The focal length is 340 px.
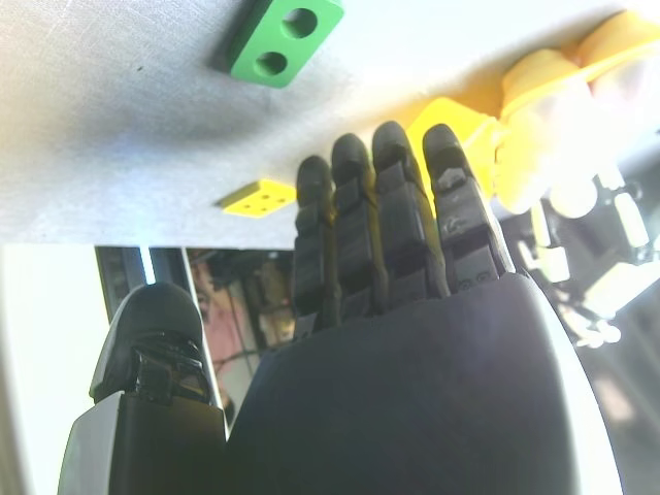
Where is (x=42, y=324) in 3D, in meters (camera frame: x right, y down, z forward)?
(-0.300, 0.059, 0.322)

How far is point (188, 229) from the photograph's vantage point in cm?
25.4

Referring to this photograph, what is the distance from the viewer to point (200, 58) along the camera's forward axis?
0.12m

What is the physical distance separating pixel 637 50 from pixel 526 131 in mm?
55

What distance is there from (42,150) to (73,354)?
0.938 ft

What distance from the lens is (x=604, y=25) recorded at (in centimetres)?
16.3

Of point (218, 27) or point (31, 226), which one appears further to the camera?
point (31, 226)

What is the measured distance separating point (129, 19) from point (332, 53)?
6.9cm

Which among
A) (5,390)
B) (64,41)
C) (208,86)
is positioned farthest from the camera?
(5,390)

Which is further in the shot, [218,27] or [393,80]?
[393,80]

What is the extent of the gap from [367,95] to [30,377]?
39.3cm

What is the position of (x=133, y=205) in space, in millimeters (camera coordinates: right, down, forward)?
(-129, -34, 198)

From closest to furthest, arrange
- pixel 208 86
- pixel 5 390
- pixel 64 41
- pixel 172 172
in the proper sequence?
pixel 64 41 → pixel 208 86 → pixel 172 172 → pixel 5 390

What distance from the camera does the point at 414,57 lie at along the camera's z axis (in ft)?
0.49

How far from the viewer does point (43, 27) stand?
8.7 cm

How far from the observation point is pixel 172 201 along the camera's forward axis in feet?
0.68

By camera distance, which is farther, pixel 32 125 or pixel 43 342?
pixel 43 342

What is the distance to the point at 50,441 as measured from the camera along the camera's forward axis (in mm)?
313

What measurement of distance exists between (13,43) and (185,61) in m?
0.04

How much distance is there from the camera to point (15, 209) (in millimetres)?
164

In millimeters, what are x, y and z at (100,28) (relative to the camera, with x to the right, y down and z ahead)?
(-71, -67, 93)

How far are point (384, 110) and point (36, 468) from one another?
433 mm

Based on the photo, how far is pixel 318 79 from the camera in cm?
14.5
